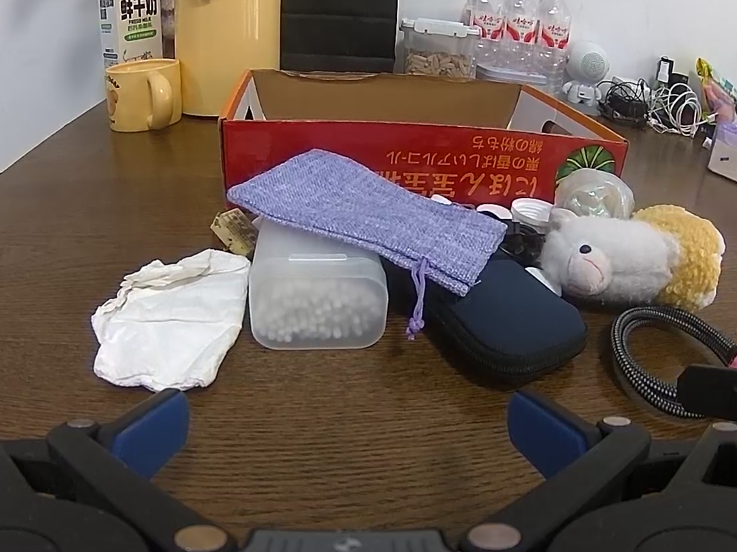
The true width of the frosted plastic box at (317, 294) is 2.6 in.
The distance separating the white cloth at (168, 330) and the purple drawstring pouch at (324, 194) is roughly 4.8 in.
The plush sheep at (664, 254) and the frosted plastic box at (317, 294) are 7.8 in apart.
